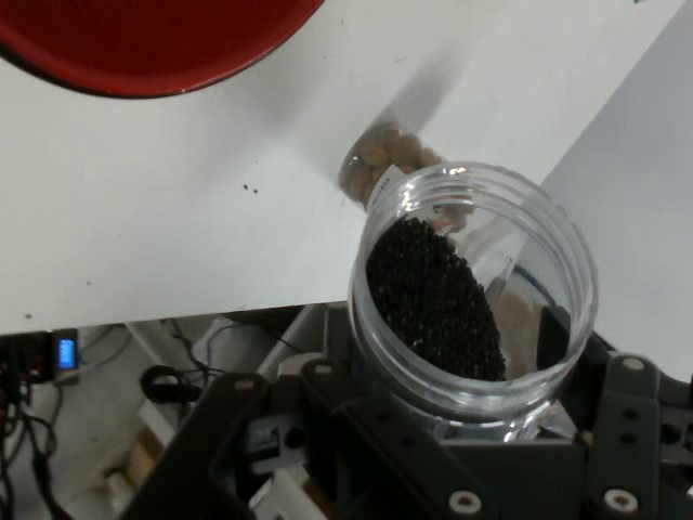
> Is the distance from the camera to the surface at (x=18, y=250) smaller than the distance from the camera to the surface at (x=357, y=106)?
Yep
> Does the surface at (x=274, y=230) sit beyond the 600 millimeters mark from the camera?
Nope
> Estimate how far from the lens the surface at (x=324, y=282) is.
544 millimeters
